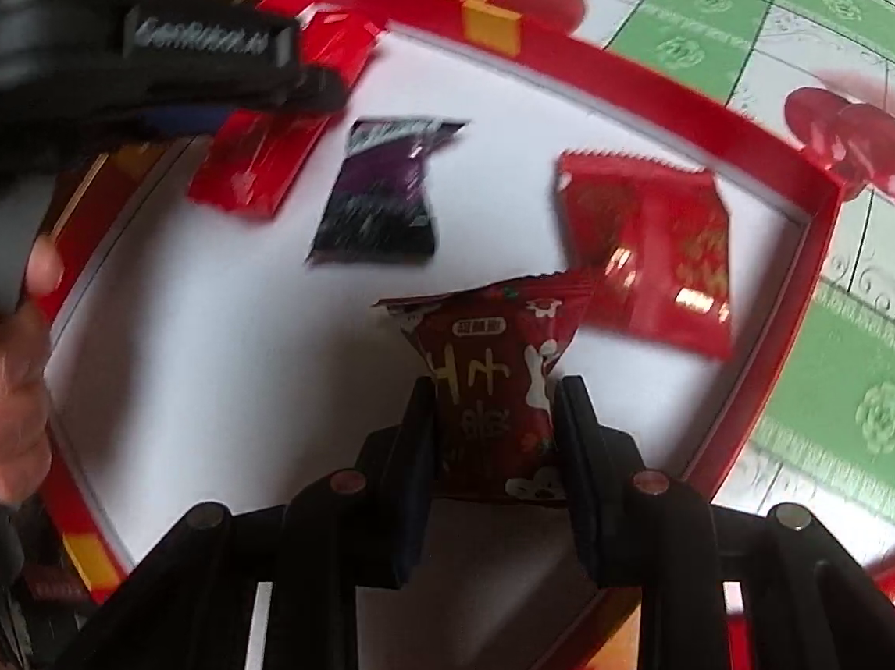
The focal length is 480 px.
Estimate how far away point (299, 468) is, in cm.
13.1
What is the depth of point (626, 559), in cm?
6.3
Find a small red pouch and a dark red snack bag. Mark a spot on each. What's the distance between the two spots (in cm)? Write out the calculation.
Small red pouch: at (254, 157), depth ≈ 15.2 cm
Dark red snack bag: at (493, 344), depth ≈ 10.3 cm
Difference across the image ≈ 10.1 cm
Depth difference = 15.2 - 10.3 = 4.9 cm
Distance = √(difference across the image² + depth difference²) = √(10.1² + 4.9²) = 11.2 cm
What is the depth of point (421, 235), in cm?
13.9
